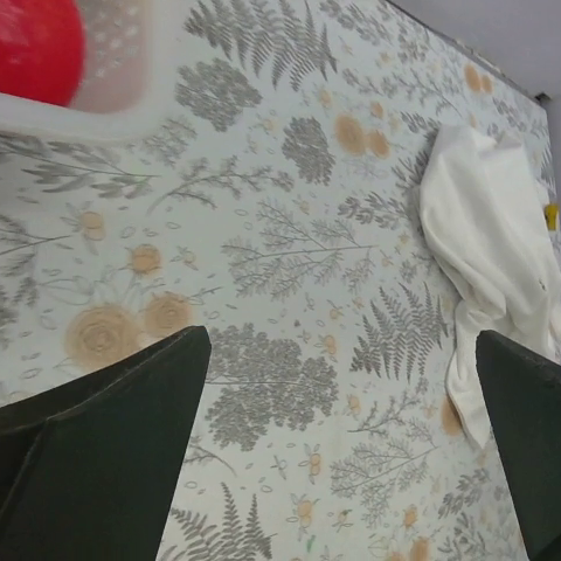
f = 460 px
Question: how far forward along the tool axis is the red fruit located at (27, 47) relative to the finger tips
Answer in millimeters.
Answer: 113 mm

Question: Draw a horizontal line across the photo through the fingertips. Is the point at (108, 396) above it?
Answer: no

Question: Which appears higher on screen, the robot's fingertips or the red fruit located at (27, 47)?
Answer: the red fruit located at (27, 47)

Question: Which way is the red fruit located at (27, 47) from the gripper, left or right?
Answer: left

